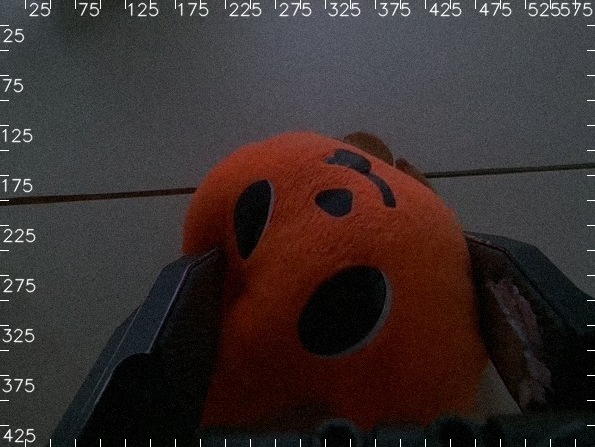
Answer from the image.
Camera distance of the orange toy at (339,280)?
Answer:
about 7.8 cm
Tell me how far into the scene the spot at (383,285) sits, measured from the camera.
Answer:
about 7.7 cm
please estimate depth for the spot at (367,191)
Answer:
about 8.6 cm
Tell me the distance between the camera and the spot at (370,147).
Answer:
about 13.2 cm
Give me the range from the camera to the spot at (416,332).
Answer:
about 7.6 cm
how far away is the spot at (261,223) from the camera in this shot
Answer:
about 9.0 cm
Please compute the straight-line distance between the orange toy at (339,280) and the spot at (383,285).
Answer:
about 0.9 cm
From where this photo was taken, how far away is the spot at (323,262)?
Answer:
about 7.9 cm
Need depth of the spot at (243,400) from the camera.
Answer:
about 8.4 cm
